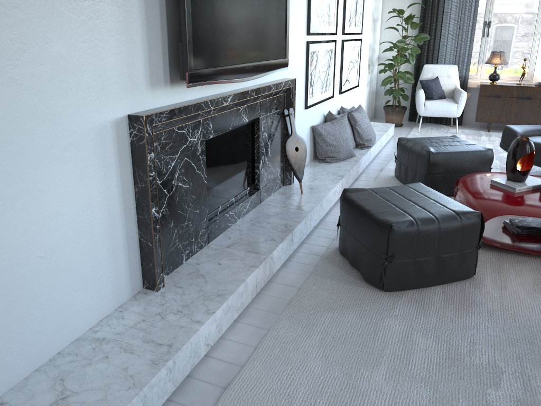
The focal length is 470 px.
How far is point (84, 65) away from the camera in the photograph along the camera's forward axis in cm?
159

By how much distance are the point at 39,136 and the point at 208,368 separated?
1036mm

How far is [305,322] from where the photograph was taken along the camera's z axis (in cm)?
208

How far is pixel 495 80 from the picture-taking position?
5.92 meters

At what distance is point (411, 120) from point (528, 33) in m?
1.80

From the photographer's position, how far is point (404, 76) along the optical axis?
5888 millimetres

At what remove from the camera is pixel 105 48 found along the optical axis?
1.67 m

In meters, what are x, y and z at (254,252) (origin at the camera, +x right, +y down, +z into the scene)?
(-0.08, 0.35, 2.39)

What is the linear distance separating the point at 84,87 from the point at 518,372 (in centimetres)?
189

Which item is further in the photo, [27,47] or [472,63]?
[472,63]

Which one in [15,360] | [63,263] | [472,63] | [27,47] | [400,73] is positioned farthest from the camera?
[472,63]

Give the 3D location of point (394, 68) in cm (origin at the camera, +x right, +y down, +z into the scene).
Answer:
(179, -166, 674)

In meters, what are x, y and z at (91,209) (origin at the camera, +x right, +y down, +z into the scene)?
(-0.65, 0.09, 1.71)

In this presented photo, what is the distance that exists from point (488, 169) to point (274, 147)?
1.77 m

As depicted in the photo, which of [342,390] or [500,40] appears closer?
[342,390]

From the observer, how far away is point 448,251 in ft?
7.63

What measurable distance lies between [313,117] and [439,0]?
136 inches

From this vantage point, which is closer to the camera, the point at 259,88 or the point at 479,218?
the point at 479,218

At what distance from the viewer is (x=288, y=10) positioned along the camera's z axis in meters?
2.85

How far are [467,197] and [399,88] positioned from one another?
380 centimetres

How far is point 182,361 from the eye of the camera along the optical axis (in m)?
1.68

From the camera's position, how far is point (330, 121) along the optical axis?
415cm

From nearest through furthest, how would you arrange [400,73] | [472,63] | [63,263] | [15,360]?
[15,360] → [63,263] → [400,73] → [472,63]
